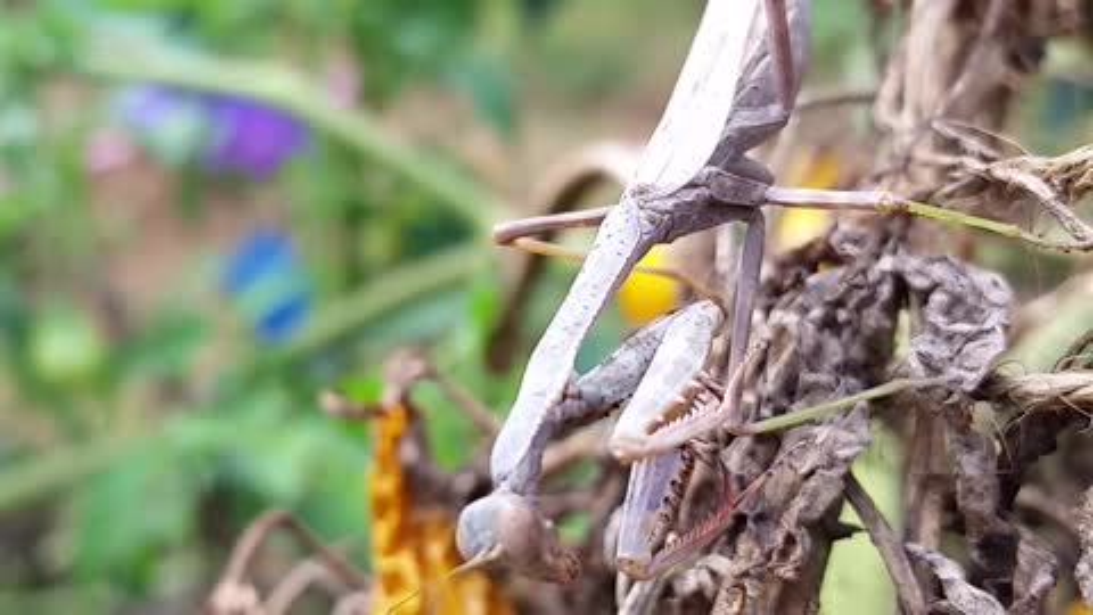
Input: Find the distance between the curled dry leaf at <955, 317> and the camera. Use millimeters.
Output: 210 millimeters
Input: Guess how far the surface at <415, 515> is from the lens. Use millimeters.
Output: 241 millimeters
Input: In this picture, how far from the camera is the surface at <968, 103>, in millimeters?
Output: 234 millimeters
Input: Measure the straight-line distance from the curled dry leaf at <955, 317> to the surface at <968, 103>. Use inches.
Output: 1.2 inches
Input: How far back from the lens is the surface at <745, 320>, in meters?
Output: 0.220 meters
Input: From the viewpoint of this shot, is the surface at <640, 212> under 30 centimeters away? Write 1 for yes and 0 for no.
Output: 1
